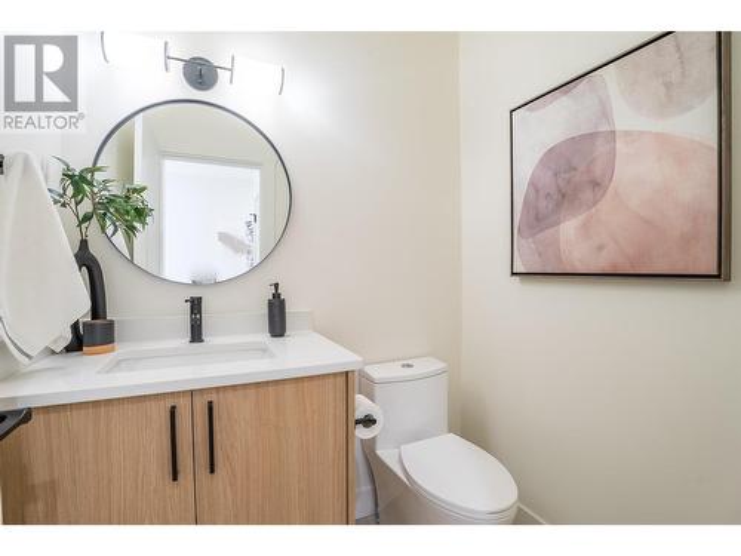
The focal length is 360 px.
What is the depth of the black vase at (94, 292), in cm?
117.0
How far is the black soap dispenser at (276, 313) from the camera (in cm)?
136.9
